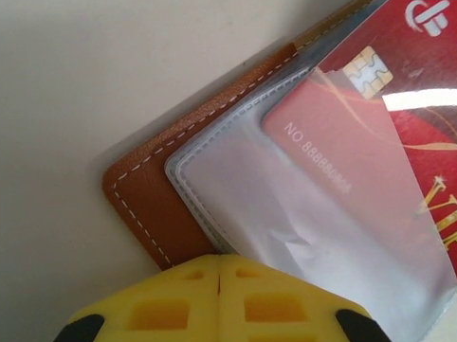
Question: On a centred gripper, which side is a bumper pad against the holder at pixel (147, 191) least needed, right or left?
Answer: right

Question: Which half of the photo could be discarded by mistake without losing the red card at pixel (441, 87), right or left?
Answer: left

